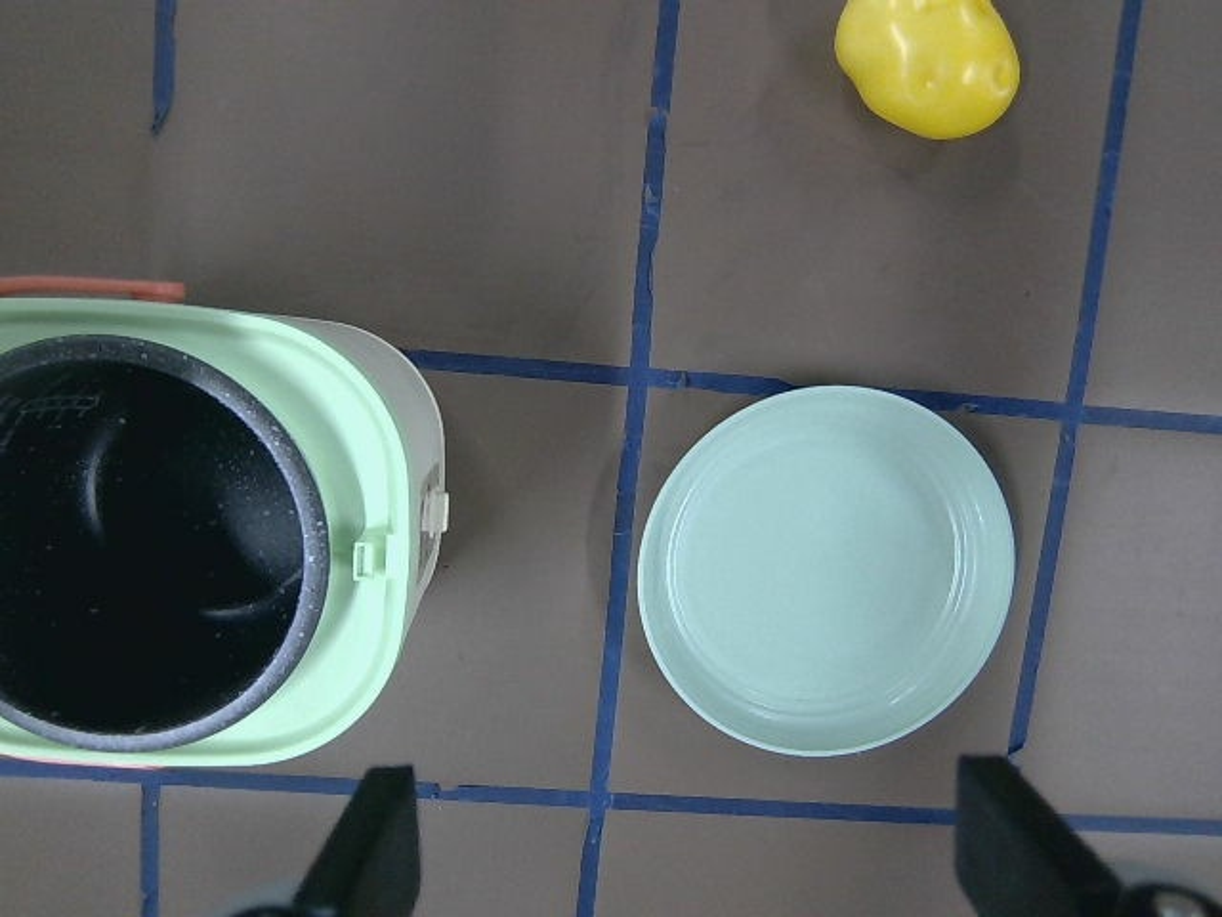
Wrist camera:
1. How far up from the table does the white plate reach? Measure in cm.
It's 1.9 centimetres tall.
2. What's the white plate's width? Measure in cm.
Somewhere near 20.4 centimetres.
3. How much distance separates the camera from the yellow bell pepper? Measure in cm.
Maybe 41.1 centimetres.
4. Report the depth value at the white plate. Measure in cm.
Maybe 48.0 centimetres.
